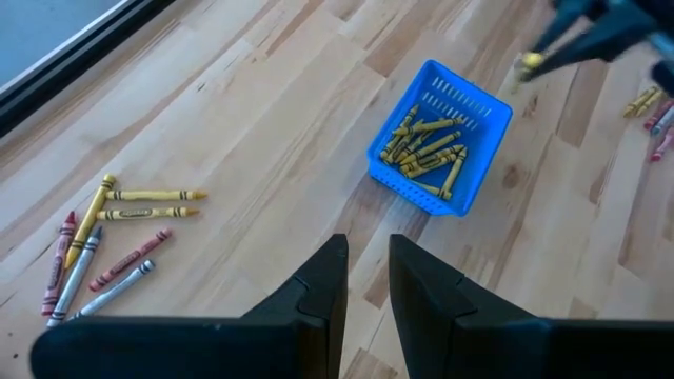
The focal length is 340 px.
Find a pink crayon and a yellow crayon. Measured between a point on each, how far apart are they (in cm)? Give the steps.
Pink crayon: pixel (139, 253), depth ~ 31.8 cm
Yellow crayon: pixel (108, 179), depth ~ 33.3 cm
Offset across the image ~ 8.0 cm
Depth offset = 33.3 - 31.8 = 1.5 cm
Total distance = sqrt(offset across the image**2 + depth offset**2) = sqrt(8.0**2 + 1.5**2) = 8.1 cm
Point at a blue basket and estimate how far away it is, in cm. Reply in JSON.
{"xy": [448, 98], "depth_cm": 40.6}
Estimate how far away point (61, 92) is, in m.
0.360
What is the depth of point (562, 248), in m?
0.398
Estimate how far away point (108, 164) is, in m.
0.343
